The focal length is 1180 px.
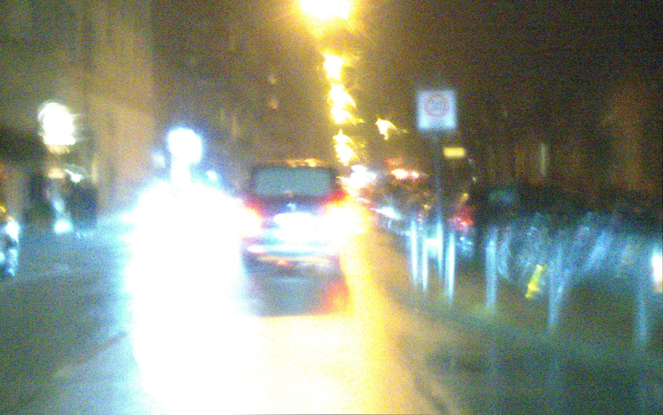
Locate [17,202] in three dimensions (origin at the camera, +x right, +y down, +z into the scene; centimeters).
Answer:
(-827, -3, 3144)

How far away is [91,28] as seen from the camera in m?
41.0

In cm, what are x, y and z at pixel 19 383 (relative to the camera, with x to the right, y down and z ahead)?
(-238, 137, 907)

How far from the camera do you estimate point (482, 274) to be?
60.4 feet

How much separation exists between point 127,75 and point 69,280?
29.5 metres

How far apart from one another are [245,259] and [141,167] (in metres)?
34.1

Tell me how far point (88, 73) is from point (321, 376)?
106 feet

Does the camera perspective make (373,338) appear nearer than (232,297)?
Yes

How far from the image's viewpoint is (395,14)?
60.2 ft

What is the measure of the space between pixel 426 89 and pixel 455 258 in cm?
267

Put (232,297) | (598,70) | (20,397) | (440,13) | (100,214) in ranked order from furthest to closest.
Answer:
1. (100,214)
2. (598,70)
3. (440,13)
4. (232,297)
5. (20,397)

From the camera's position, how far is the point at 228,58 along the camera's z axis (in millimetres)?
71897

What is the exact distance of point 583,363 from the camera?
10592mm

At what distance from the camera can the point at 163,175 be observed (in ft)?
175

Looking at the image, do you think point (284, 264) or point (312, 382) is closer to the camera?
point (312, 382)

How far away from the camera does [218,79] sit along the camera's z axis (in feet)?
235

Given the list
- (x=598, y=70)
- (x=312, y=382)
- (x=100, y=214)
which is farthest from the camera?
(x=100, y=214)

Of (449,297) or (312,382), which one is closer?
(312,382)

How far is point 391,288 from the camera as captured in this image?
59.8 ft

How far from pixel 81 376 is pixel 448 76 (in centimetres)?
1041

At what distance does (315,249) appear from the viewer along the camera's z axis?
20.0 m

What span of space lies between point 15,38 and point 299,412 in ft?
89.3

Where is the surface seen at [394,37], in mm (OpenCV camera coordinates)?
(1015, -2577, 18517)
